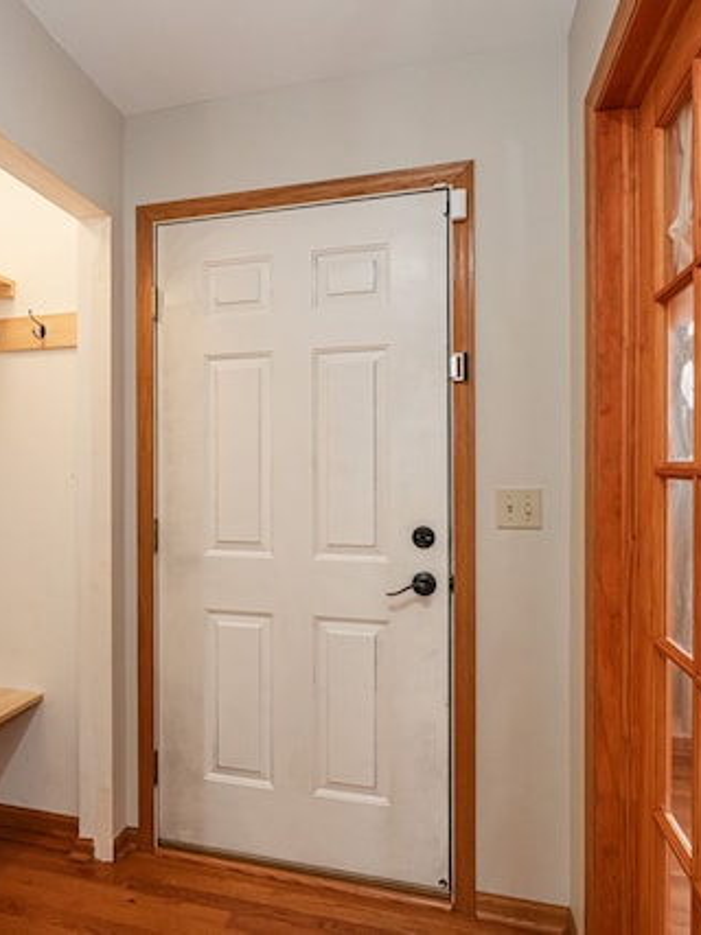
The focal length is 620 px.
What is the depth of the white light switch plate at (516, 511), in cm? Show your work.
Edges: (495, 509), (543, 509)
Actual size ≈ 13.3 cm
Size in pixels = 543 - 495 = 48 px
Depth = focal length * actual size / size in pixels = 620 * 13.3 / 48 = 171.8 cm
